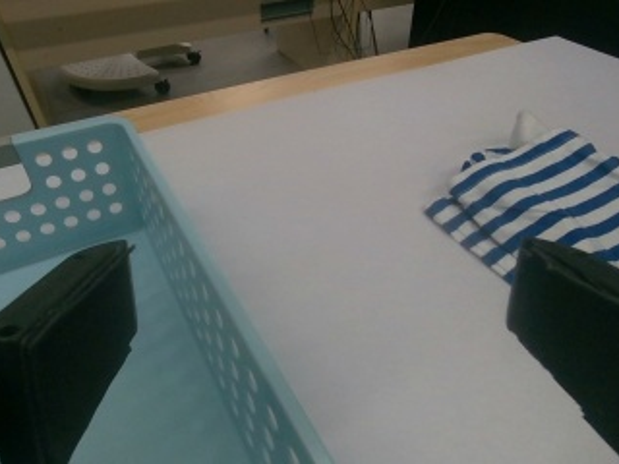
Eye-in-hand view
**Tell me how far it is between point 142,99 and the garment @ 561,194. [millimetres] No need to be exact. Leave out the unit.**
1698

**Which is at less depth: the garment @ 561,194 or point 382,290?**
point 382,290

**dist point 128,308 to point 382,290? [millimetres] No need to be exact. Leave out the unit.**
199

